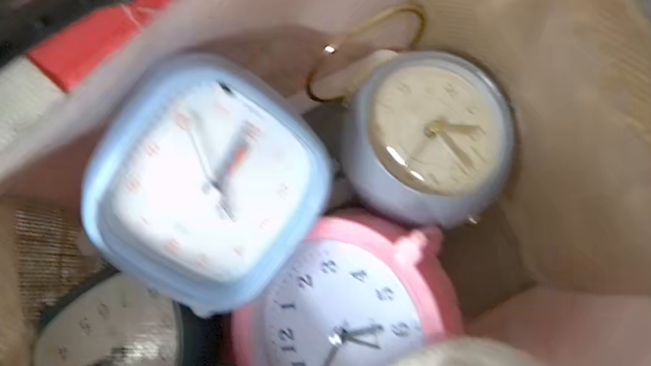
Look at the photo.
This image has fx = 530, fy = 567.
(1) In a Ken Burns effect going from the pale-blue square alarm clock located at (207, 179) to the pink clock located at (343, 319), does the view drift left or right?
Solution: Right
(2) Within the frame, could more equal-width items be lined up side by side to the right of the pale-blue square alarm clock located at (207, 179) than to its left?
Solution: Yes
